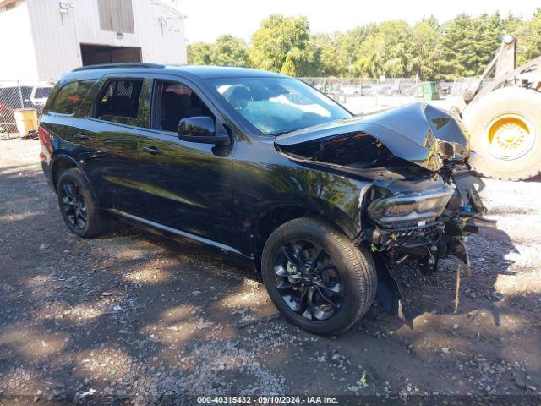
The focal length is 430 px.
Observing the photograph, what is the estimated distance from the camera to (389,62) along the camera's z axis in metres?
67.5

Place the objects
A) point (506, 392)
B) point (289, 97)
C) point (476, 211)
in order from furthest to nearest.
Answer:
point (289, 97) → point (476, 211) → point (506, 392)

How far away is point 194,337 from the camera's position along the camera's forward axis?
3182 mm

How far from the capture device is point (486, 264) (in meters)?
4.16

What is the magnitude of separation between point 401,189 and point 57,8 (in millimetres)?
25542

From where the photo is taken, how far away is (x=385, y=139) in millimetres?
2744

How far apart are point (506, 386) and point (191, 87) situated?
316 cm

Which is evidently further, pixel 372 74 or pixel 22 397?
pixel 372 74

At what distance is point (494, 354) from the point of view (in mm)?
2898

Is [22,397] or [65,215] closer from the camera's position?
[22,397]

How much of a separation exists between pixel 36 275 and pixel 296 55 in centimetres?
6820

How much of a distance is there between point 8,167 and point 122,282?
289 inches

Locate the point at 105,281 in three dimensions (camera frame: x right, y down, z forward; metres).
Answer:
(-1.57, 0.74, 4.09)

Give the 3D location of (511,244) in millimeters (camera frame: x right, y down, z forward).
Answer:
(2578, 447, 4586)

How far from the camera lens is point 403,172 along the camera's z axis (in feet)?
9.61

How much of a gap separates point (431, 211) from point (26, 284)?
364 centimetres

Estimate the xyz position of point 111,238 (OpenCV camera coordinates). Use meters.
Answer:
(-1.90, 0.43, 5.11)

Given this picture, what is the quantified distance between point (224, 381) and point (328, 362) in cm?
70

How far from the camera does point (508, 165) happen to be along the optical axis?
6.66 meters

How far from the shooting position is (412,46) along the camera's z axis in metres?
71.9

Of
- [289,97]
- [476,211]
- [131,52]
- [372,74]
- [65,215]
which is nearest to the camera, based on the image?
[476,211]

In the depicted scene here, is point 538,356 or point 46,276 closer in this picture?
point 538,356

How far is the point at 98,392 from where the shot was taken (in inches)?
105
